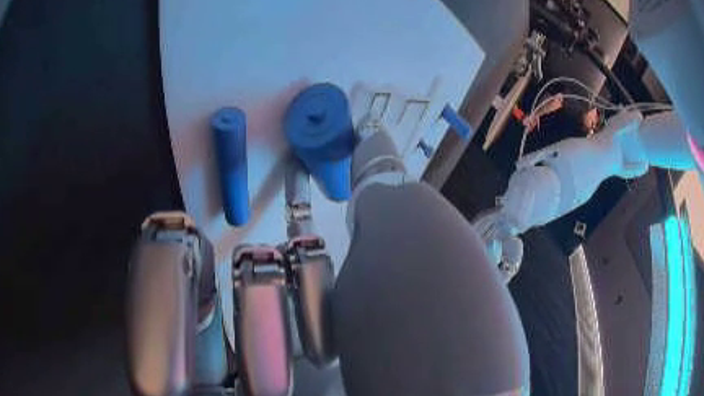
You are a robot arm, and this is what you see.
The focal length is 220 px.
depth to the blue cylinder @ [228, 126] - 7.5 centimetres
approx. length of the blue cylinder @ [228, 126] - 4.7 centimetres
